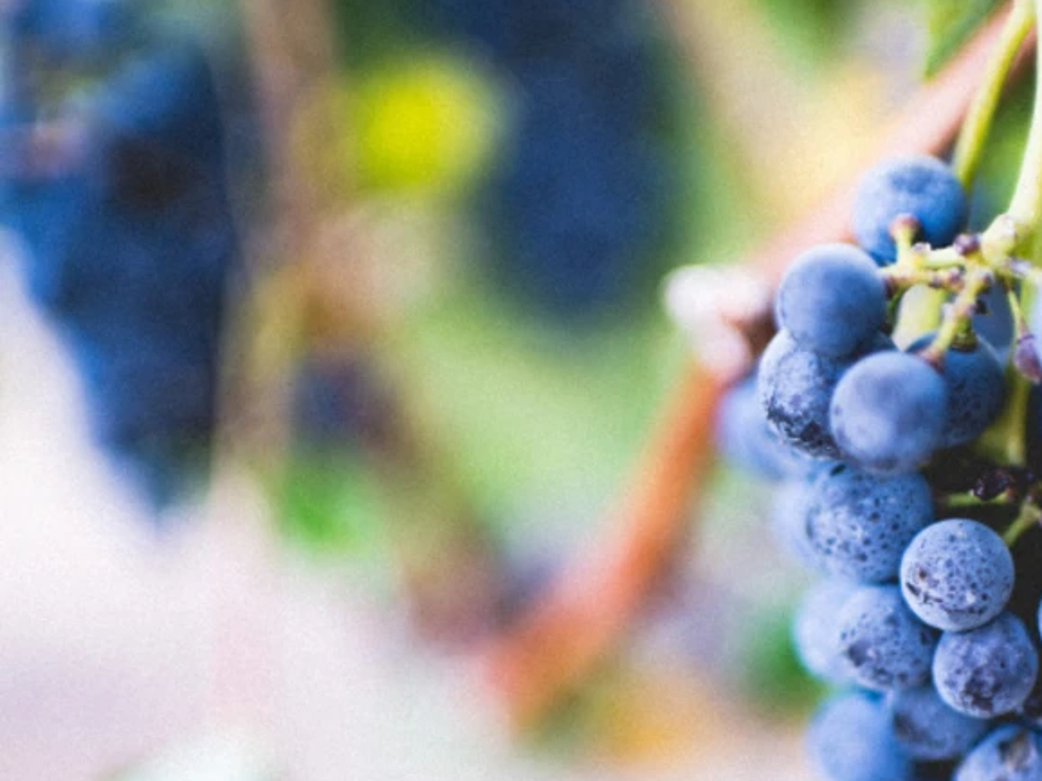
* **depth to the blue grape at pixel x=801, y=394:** 18 cm
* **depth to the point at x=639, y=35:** 42 cm
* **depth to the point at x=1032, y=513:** 19 cm
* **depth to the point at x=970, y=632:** 19 cm
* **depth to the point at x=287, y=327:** 39 cm
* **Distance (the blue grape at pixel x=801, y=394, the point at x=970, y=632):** 3 cm
